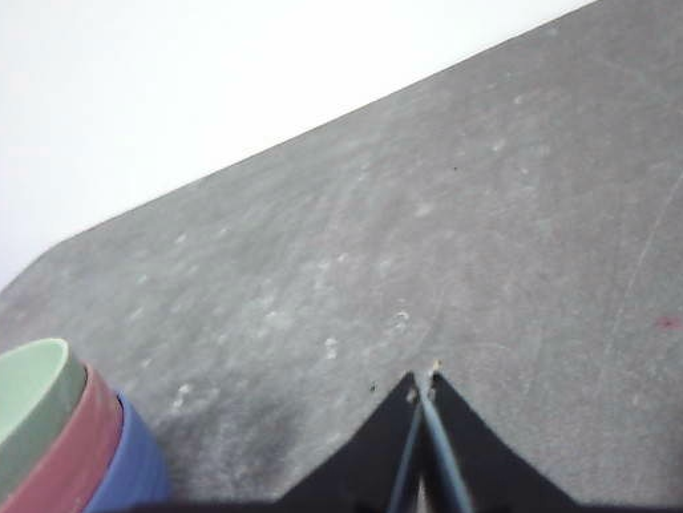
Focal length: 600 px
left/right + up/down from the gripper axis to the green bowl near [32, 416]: Left 6.2 inches and down 2.7 inches.
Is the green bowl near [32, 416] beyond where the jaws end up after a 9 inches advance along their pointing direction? Nope.
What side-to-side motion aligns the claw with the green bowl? Left 6.2 inches.
